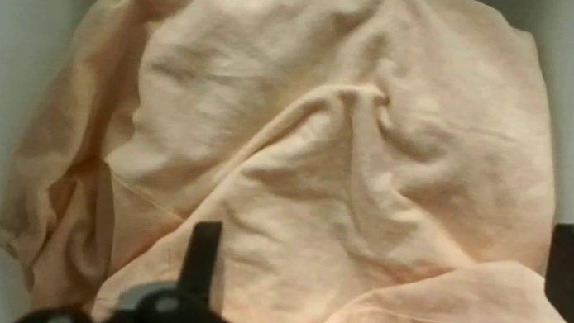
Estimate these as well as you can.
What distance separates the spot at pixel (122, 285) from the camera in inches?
9.9
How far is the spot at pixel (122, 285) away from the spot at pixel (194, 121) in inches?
2.9
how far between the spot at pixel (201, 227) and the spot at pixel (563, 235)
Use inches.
3.6
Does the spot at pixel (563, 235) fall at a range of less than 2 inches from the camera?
No.
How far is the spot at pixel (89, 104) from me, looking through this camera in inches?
9.7
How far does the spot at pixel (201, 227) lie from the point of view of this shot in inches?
5.9
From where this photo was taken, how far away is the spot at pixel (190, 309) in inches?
4.5
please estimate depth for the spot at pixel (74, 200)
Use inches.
10.0
